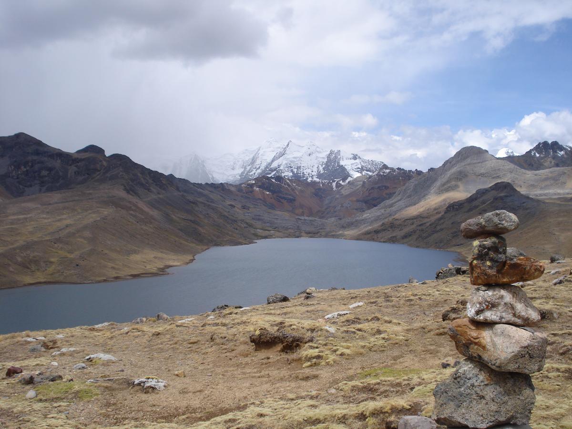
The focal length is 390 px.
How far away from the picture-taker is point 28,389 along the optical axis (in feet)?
56.2

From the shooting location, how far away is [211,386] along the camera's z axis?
1748 cm

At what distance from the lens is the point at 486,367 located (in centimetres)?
1042

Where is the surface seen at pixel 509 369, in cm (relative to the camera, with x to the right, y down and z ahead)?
(569, 395, 989)

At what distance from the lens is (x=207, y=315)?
36094 mm

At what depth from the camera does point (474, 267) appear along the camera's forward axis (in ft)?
36.2

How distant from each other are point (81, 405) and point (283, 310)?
18817mm

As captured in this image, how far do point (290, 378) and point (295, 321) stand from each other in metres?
6.96

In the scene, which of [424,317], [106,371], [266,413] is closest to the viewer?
[266,413]

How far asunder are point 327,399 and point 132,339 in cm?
1882

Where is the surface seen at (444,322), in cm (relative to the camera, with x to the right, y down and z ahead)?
(884, 603, 2159)

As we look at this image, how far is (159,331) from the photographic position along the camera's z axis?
28406 millimetres

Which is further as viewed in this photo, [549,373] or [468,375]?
[549,373]

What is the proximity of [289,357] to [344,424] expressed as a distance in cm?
910

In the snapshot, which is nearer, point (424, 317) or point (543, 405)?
point (543, 405)

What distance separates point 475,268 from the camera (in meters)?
11.0

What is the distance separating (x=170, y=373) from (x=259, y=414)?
8.88 meters

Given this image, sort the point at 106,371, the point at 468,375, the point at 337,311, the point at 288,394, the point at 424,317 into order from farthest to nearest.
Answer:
1. the point at 337,311
2. the point at 424,317
3. the point at 106,371
4. the point at 288,394
5. the point at 468,375

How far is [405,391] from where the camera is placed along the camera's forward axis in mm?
13547

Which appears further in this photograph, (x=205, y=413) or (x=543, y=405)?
(x=205, y=413)

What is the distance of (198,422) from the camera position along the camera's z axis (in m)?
13.4

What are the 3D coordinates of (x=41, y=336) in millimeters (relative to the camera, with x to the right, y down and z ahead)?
(-18805, 9375, 29875)

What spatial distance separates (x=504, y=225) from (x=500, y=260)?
97cm
